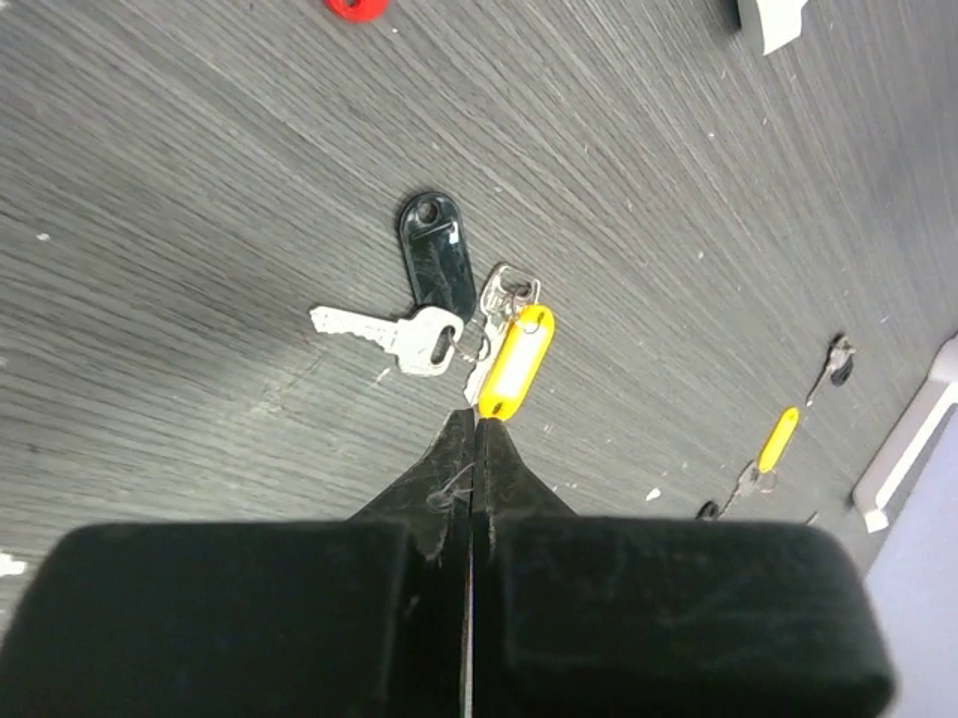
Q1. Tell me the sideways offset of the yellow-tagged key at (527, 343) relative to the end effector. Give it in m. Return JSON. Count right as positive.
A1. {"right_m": 0.020}

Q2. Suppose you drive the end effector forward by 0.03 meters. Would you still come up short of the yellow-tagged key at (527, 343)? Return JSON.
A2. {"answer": true}

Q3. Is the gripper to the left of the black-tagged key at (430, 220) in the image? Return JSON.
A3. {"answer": false}

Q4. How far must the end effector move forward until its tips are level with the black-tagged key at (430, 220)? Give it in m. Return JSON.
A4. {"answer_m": 0.070}

